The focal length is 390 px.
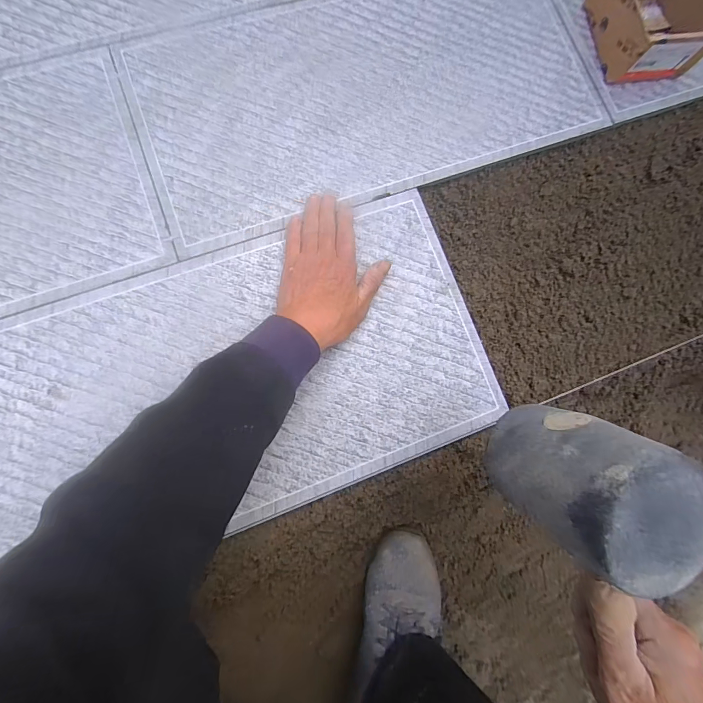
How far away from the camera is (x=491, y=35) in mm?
502

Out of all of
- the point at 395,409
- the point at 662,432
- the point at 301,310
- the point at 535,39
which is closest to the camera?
the point at 301,310

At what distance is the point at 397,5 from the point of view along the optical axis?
49.9cm

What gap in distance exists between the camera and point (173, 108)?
0.469 meters

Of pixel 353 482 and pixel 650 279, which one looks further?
pixel 650 279

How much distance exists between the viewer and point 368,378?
44.5cm

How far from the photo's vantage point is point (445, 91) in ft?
1.604

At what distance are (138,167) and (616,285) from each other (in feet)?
2.002

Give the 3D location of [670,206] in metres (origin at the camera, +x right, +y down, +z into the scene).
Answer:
(0.432, -0.196, 0.496)

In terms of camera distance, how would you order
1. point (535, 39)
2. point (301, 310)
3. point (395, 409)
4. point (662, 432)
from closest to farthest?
1. point (301, 310)
2. point (395, 409)
3. point (535, 39)
4. point (662, 432)

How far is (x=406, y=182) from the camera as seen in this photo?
47.5 cm

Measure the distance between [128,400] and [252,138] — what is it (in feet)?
1.118

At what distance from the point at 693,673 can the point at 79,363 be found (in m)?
0.578

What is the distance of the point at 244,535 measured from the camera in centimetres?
43.2

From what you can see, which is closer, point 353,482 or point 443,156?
point 353,482

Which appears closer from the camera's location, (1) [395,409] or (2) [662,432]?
(1) [395,409]

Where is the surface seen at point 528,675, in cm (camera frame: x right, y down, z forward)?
(24.4, 44.1, 54.3)

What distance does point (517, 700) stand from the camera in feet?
1.781

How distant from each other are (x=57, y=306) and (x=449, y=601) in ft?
2.018

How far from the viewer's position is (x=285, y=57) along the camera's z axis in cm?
48.2

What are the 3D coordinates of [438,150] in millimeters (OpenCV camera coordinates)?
(113, -259, 480)

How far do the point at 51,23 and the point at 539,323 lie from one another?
0.712 m

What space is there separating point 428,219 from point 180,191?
30.1 cm
